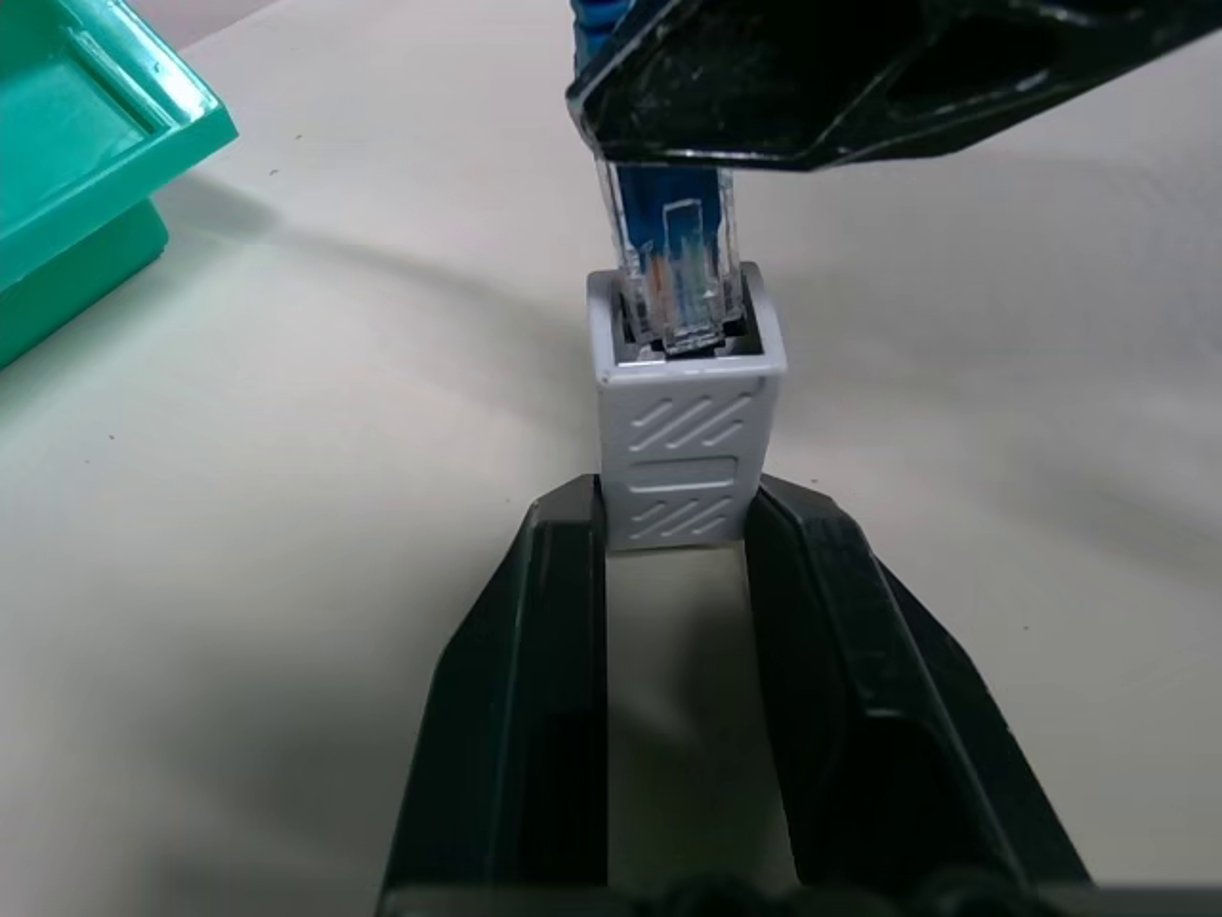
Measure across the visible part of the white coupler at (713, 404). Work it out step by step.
Actual span ≈ 1.9 cm
Edges: (599, 412), (776, 400)
Span in the image = √((776 - 599)² + (412 - 400)²) = 177 px
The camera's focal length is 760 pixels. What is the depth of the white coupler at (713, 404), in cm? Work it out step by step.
Distance from the camera = focal length · actual span / span in the image = 760 · 1.9 / 177 = 8.2 cm
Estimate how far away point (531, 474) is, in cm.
11.8
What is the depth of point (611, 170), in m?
0.07
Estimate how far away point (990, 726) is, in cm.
6.1
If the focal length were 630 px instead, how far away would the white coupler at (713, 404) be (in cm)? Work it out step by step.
Distance from the camera = focal length · actual span / span in the image = 630 · 1.9 / 177 = 6.8 cm
